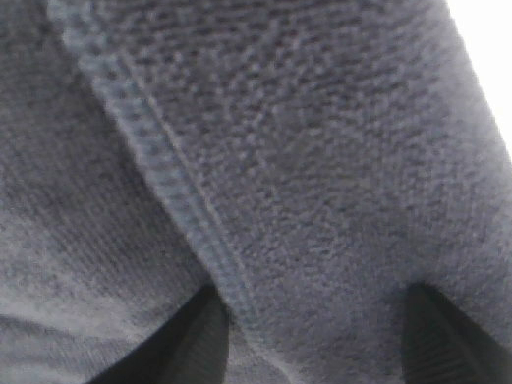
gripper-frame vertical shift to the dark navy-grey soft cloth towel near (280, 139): Up by 5.0 centimetres.
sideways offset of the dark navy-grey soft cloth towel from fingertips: Left by 0.7 centimetres.
